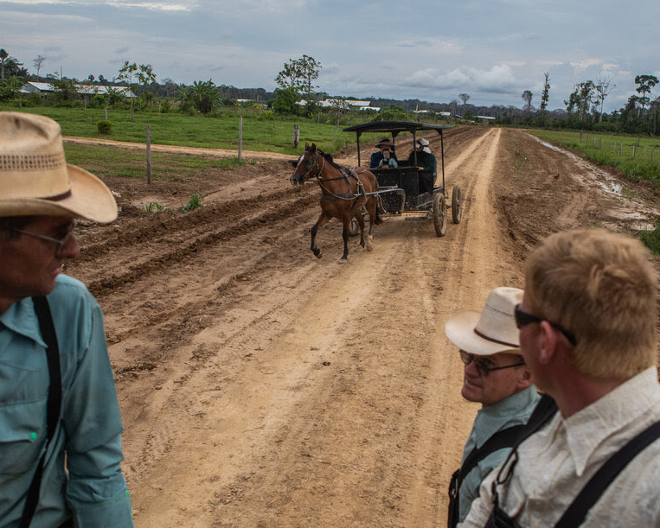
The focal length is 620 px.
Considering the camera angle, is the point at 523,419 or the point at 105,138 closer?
the point at 523,419

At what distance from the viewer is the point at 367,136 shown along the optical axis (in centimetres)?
4091

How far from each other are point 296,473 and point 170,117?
1806 inches

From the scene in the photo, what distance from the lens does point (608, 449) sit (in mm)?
1295

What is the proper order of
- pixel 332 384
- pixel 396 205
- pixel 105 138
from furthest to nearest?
pixel 105 138 > pixel 396 205 > pixel 332 384

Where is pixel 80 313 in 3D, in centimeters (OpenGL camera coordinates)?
(-75, -15, -183)

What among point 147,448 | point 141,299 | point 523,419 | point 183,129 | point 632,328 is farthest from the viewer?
point 183,129

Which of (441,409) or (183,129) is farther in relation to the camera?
(183,129)

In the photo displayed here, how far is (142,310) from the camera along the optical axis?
6906 millimetres

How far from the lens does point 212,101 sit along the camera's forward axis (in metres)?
55.8

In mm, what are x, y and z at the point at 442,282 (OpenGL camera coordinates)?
(1578, -250, -8788)

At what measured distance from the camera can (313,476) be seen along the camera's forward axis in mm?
4120

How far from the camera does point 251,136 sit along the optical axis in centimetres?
3246

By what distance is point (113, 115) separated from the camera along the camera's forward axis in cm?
4316

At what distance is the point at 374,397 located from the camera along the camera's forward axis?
17.1ft

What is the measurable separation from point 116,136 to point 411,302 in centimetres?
2493

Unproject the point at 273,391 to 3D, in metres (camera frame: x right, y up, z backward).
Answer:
(-0.48, -1.08, -5.23)

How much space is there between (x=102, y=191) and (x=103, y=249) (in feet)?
24.5

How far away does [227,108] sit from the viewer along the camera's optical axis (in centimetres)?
6551

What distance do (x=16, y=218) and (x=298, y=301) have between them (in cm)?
598

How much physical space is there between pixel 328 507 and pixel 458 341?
181cm

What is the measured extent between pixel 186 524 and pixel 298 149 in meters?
24.4

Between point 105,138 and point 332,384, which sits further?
point 105,138
